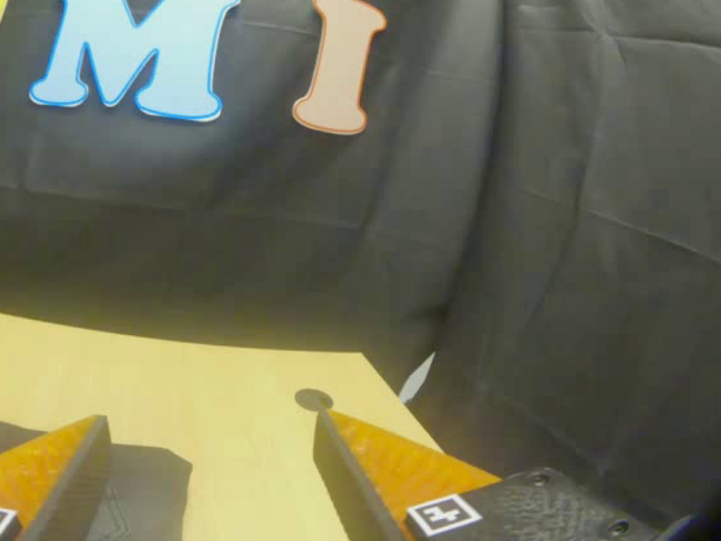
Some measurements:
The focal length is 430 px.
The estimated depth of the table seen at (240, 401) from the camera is 46.5 cm.
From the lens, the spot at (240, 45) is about 54.5 cm away.
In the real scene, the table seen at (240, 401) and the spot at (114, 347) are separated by 18.7 cm, point to point.
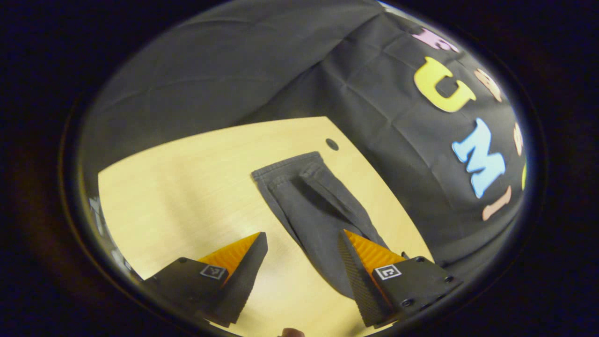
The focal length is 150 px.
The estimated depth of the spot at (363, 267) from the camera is 7.2 cm.
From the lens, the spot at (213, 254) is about 8.3 cm away.
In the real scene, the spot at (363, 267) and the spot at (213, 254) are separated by 10.8 cm, point to point.
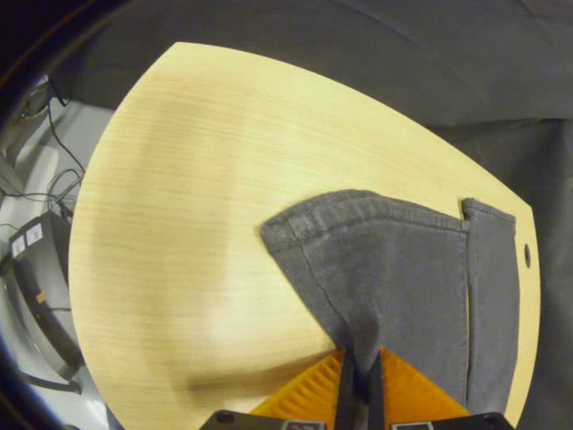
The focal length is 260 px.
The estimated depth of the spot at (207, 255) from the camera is 13.8 cm.
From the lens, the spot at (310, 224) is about 15.6 cm away.
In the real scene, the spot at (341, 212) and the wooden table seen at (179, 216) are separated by 10.0 cm, point to point.
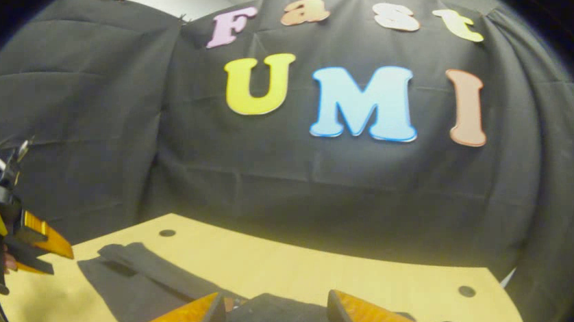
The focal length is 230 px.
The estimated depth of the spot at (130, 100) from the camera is 77.4 cm.
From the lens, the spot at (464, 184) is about 49.6 cm away.
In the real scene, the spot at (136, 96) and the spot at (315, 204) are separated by 92.9 cm, point to point.
